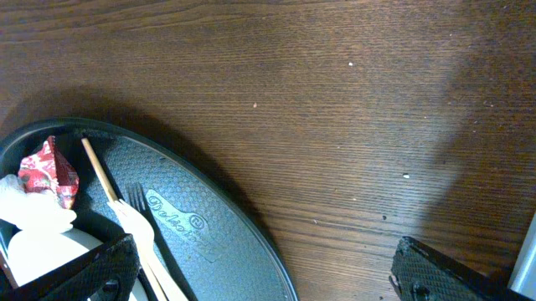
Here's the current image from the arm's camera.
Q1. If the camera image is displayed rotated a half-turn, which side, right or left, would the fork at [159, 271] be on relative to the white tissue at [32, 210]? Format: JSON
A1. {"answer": "left"}

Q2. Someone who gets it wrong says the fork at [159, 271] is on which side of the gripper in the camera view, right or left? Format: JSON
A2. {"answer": "right"}

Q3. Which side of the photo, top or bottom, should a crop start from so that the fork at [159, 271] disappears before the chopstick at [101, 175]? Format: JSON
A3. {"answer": "bottom"}

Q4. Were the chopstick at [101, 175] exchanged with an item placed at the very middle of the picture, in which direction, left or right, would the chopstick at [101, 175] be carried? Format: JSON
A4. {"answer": "right"}

